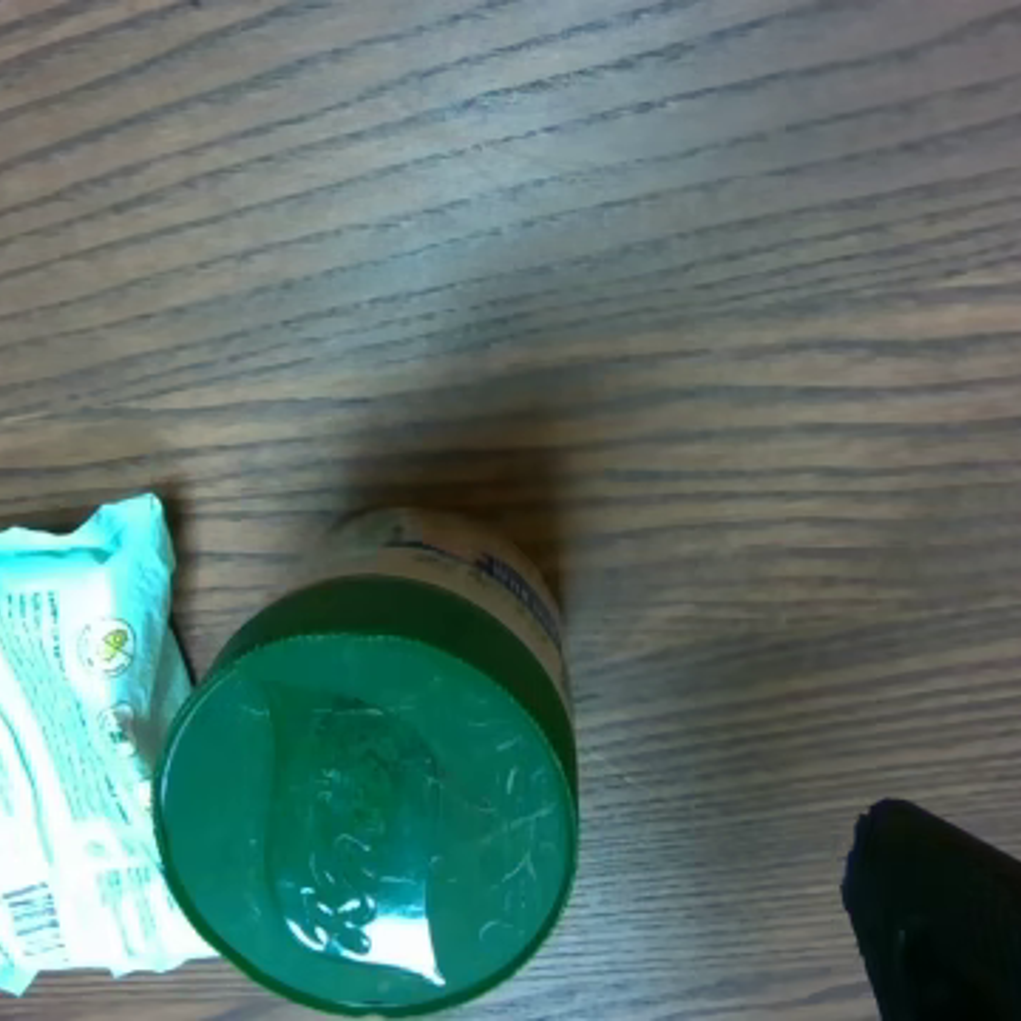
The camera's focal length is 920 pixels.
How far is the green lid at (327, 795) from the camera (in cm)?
13.7
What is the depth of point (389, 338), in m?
0.204
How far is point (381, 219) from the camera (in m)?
0.199
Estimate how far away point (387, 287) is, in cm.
20.2
